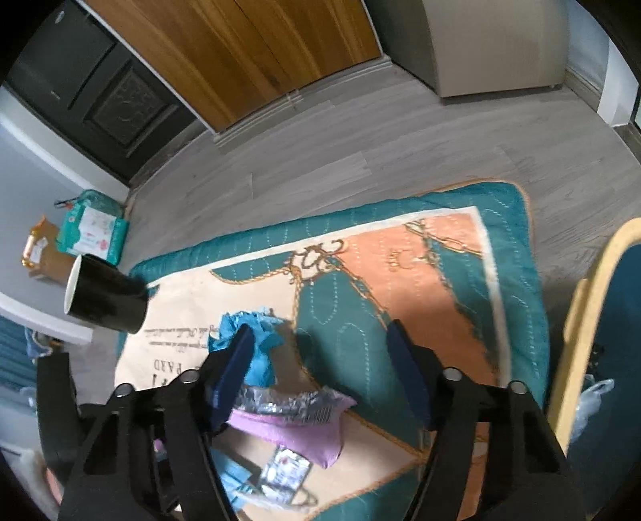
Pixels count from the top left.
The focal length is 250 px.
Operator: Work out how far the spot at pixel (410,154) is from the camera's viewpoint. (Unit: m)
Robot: Along the camera's viewing axis, the spot at pixel (410,154) is 0.475 m out.
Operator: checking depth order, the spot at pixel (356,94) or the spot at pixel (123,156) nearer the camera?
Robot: Of the spot at pixel (356,94) and the spot at pixel (123,156), the lower depth value goes to the spot at pixel (356,94).
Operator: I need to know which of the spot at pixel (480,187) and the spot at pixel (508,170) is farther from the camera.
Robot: Between the spot at pixel (480,187) and the spot at pixel (508,170), the more distant from the lens is the spot at pixel (508,170).
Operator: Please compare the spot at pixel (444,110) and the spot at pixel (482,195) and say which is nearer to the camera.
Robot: Between the spot at pixel (444,110) and the spot at pixel (482,195), the lens is nearest to the spot at pixel (482,195).
